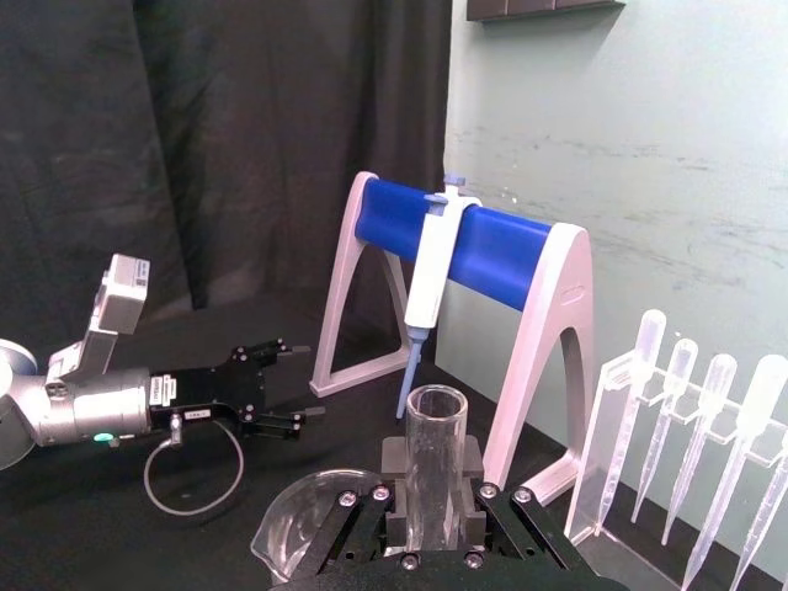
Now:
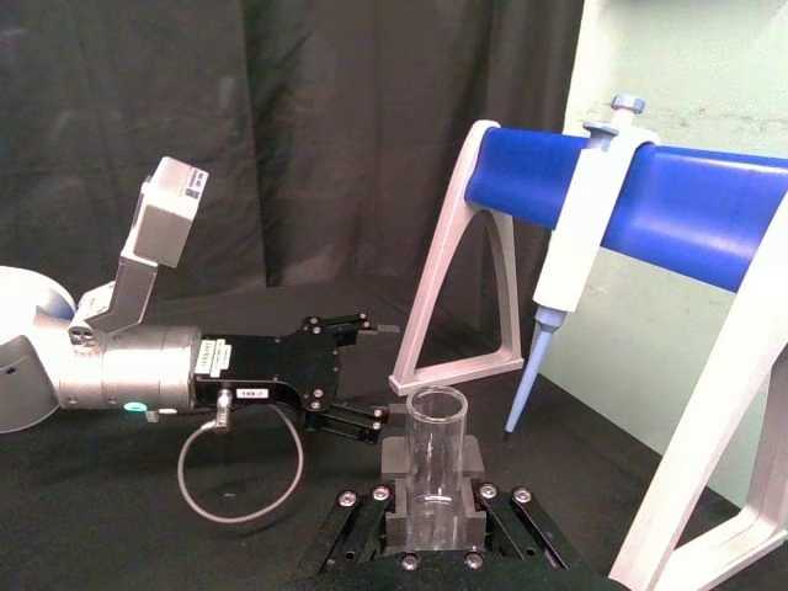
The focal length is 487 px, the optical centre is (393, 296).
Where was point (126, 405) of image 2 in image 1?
[95, 437]
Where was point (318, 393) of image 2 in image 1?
[249, 408]
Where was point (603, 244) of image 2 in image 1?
[450, 277]
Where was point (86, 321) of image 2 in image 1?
[60, 378]
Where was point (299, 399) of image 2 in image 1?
[235, 414]
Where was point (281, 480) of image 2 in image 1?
[226, 477]
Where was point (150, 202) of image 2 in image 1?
[112, 292]
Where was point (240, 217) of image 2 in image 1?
[162, 250]
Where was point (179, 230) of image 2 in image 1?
[135, 308]
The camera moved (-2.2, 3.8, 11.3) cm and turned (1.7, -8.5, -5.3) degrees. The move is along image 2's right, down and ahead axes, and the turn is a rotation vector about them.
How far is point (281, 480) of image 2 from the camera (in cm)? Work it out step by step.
Same point in image 1: (226, 477)
Lens distortion: small
Without the rotation = (226, 477) rotated by (-1.7, 8.5, 5.3) degrees = (286, 473)
Shift in y = 473 − 480 = -7 px, too small to triangulate
Estimated depth ≈ 38.9 cm
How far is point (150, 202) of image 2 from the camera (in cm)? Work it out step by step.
Same point in image 1: (112, 292)
Lens distortion: small
Without the rotation = (112, 292) rotated by (-1.7, 8.5, 5.3) degrees = (202, 285)
Shift in y = 285 − 202 = 83 px
Pixels from centre = 285 − 296 = -11 px
Depth = (focal length × move down − pixels from centre × move ahead) / shift = (487 × 3.8 − (-11) × 11.3) / 83 = (1850.6 − (-124.3)) / 83 = 1974.9 / 83 = 23.8 cm
